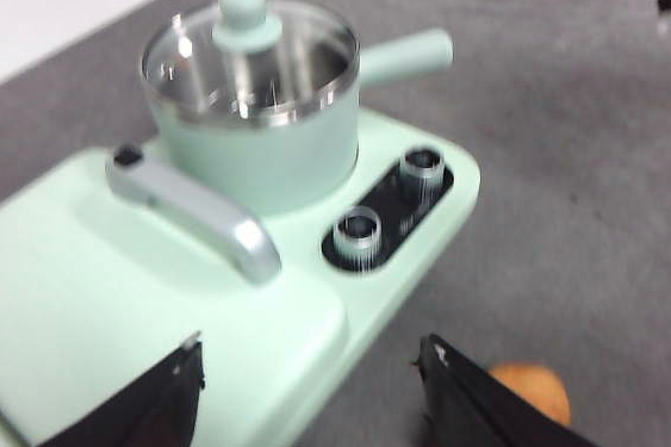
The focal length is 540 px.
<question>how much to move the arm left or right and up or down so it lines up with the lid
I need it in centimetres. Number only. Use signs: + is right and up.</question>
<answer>[-5.2, +5.2]</answer>
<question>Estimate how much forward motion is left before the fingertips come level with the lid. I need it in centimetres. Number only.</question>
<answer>28.5</answer>
